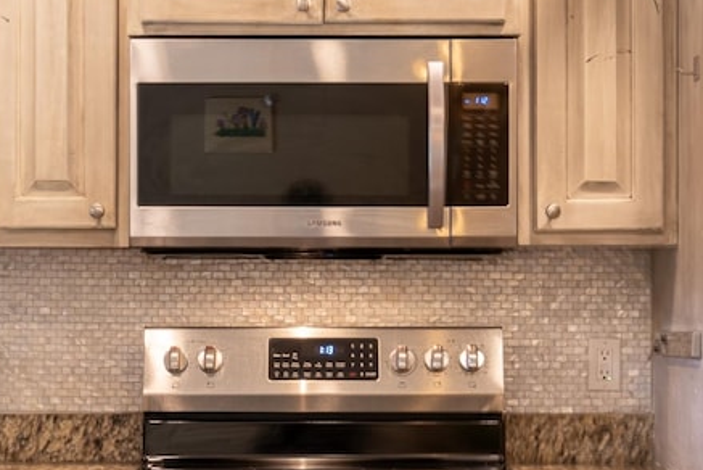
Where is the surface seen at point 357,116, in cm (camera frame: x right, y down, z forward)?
(1, -26, 198)

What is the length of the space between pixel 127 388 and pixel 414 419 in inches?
28.3

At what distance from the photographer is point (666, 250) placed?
2.15 meters

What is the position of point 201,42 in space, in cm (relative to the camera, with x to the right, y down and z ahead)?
(-33, -42, 198)

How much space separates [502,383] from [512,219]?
0.40 meters

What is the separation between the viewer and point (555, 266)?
228cm

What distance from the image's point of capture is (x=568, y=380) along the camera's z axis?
7.44 feet

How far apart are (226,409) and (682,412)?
1.03m

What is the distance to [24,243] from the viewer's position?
6.50ft

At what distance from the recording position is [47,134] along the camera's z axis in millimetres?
1965

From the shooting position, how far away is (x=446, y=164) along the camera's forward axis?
6.48 ft

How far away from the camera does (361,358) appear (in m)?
2.11

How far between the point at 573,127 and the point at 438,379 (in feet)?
2.11

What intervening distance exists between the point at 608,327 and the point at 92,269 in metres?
1.30

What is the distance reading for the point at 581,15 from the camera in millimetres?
2020

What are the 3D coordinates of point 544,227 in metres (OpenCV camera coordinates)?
(0.42, -0.02, 2.00)

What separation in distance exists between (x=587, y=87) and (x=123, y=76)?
3.33ft

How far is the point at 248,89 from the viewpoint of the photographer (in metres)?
1.98
